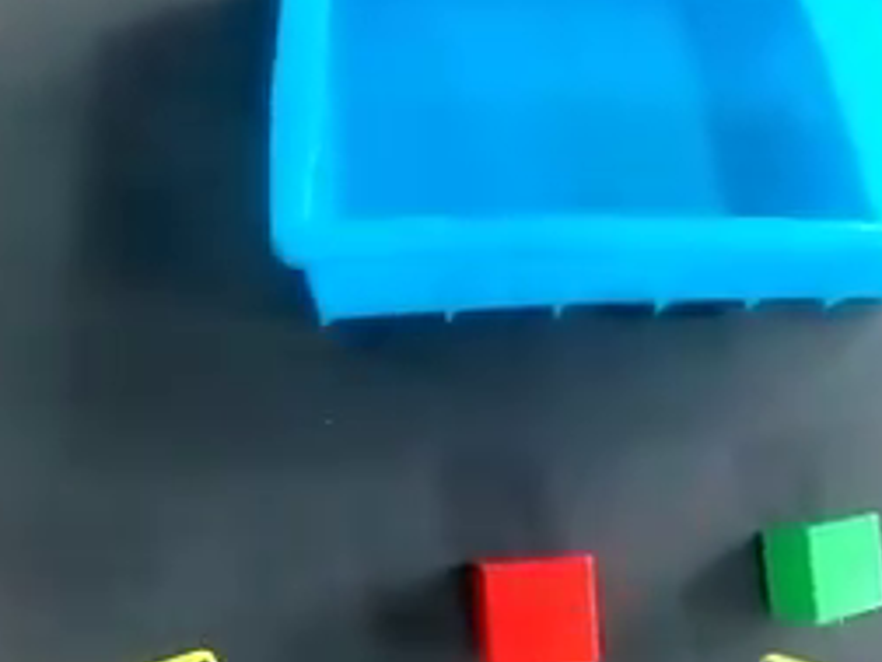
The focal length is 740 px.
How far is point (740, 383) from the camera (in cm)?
23.6
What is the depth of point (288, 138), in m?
0.16
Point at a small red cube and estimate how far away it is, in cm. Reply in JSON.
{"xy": [540, 607], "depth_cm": 18.6}
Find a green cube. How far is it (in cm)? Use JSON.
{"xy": [820, 565], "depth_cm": 19.7}
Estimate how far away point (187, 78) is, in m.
0.24
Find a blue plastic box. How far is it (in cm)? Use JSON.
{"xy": [596, 64], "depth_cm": 25.3}
